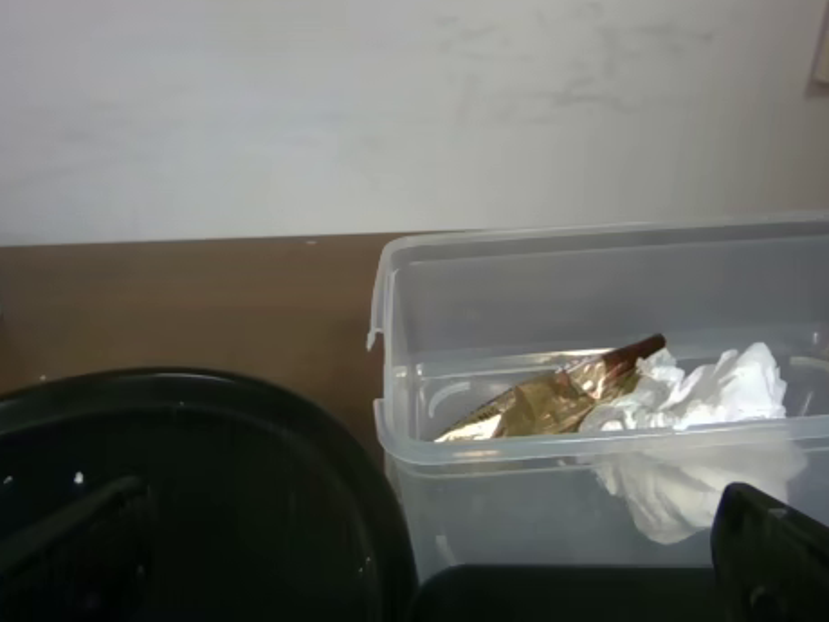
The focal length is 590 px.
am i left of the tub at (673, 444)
yes
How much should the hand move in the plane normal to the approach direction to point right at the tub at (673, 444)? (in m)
0.082 metres right; 0.058 metres down.
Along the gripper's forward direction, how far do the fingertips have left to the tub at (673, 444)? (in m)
0.089 metres forward.
